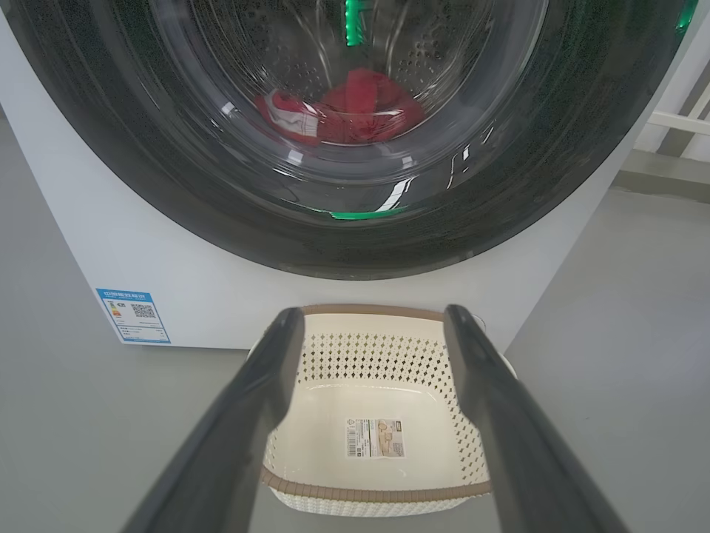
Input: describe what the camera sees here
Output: A gripper's two dark fingers are over an empty cream basket on a grey floor, in front of a white front-loading washing machine with red fabric inside.
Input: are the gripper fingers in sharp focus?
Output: No, they're blurry
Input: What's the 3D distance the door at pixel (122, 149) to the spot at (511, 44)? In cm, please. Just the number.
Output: 34.5
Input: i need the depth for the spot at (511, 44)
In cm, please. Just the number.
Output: 29.4
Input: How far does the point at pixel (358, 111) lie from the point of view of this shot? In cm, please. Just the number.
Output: 39.5
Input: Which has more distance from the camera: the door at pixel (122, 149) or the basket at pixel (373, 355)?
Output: basket
